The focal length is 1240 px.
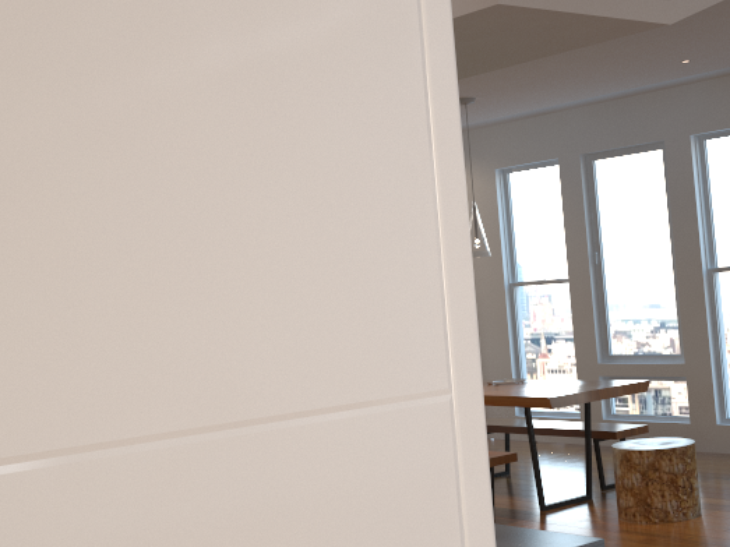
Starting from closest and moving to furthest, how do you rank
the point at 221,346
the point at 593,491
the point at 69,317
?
the point at 69,317
the point at 221,346
the point at 593,491

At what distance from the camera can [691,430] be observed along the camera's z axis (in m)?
9.18

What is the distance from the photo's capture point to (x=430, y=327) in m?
0.87

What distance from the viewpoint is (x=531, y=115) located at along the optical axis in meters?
10.1

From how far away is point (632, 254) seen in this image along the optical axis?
961 centimetres

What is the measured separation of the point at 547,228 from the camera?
10.3 m

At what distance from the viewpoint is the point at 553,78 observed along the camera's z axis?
7.12 meters

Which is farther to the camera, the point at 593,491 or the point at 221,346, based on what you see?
the point at 593,491

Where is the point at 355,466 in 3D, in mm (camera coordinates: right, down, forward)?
(-6, 127, 820)

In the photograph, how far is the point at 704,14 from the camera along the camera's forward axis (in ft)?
18.3

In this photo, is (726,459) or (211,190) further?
(726,459)

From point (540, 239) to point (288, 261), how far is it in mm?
9752

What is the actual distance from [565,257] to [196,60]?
9.61m

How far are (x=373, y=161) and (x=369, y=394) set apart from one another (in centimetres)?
16

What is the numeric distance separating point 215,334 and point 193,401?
0.14 ft

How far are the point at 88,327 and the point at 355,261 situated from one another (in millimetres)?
197

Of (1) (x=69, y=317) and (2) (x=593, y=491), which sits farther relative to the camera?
(2) (x=593, y=491)

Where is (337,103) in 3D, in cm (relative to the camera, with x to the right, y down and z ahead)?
(-2, -11, 83)

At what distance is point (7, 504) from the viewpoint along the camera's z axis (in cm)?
67

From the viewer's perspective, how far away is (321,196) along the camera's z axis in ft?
2.67

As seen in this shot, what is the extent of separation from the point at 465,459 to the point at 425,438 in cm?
4

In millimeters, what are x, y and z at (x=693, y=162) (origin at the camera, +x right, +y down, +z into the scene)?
(2416, -817, 9022)

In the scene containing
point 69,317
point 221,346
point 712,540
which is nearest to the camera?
point 69,317
